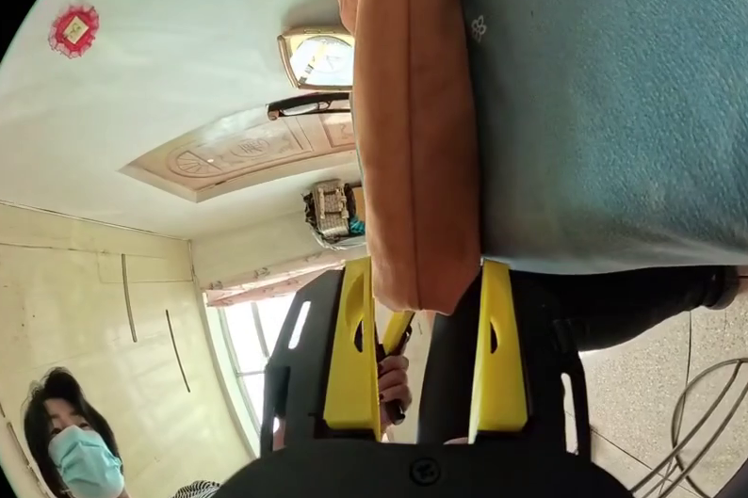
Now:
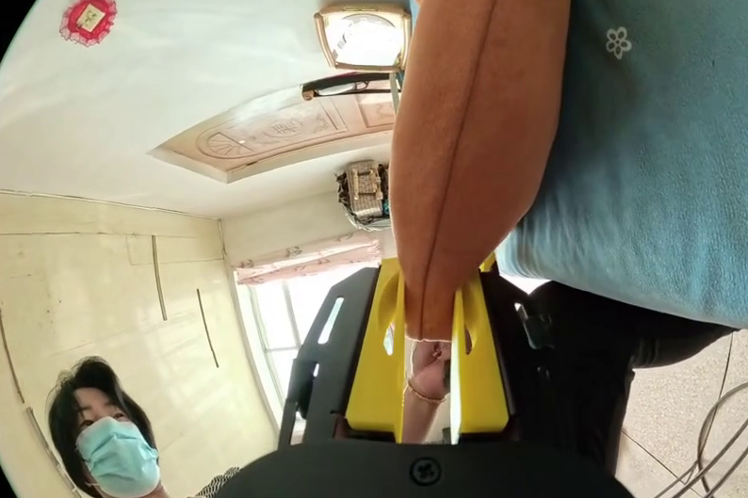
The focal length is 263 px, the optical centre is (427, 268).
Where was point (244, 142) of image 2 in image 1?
[212, 161]
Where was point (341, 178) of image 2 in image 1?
[308, 198]
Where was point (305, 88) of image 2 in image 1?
[271, 107]
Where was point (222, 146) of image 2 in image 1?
[191, 165]
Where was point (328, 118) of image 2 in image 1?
[293, 138]
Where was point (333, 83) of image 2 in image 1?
[297, 103]
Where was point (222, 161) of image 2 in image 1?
[192, 180]
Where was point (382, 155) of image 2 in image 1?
[347, 175]
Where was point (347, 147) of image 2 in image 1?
[312, 167]
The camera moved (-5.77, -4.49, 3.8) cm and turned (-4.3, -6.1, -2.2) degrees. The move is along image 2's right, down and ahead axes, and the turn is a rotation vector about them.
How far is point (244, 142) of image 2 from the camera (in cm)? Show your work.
Same point in image 1: (212, 161)
Lens distortion: too large to triangulate
Depth by eye: about 191.2 cm
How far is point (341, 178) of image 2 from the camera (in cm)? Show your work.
Same point in image 1: (308, 198)
Lens distortion: too large to triangulate
Depth by eye: about 299.1 cm
